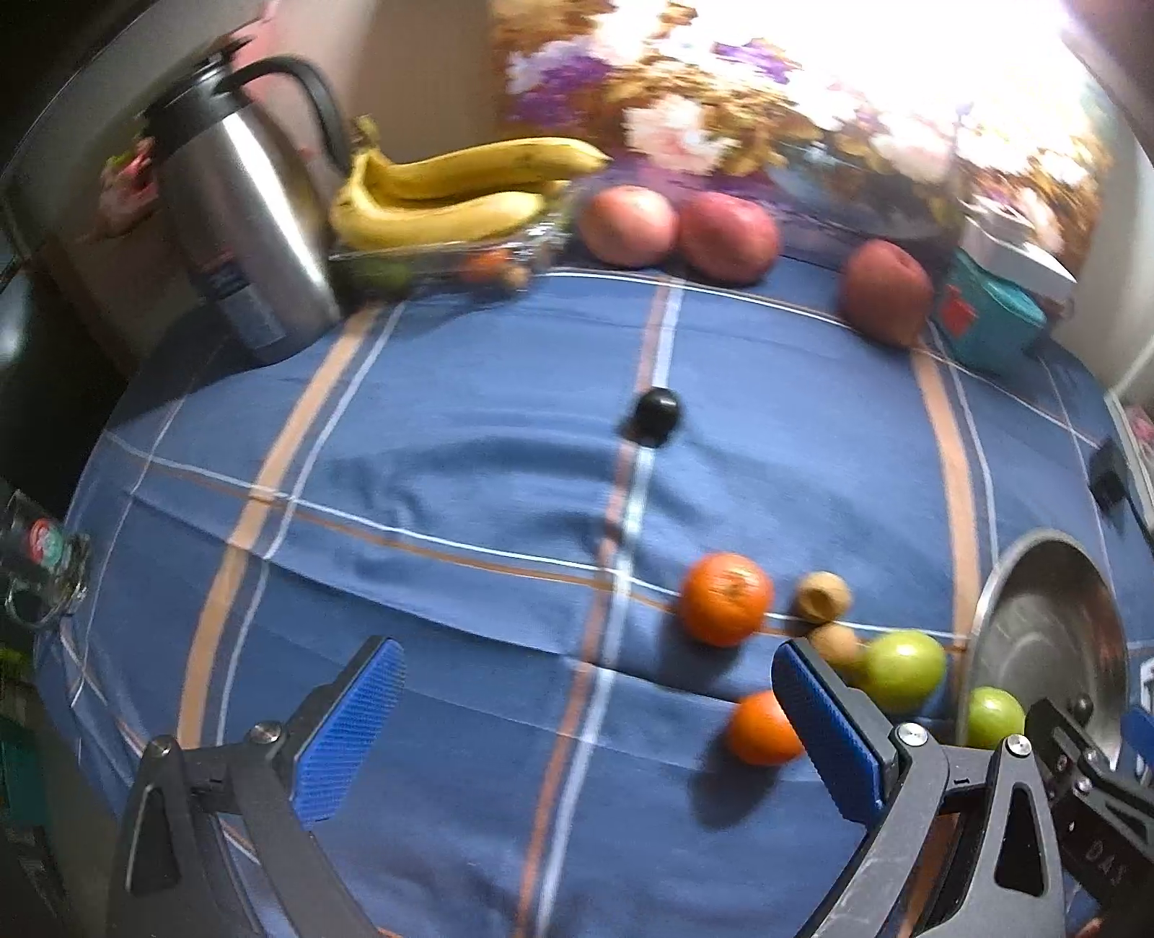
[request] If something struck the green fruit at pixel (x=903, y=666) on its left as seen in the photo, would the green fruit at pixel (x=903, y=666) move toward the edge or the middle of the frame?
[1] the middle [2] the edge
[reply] [2]
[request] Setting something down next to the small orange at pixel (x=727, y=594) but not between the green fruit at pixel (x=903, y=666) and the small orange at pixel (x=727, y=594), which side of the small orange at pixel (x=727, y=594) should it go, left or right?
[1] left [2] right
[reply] [1]
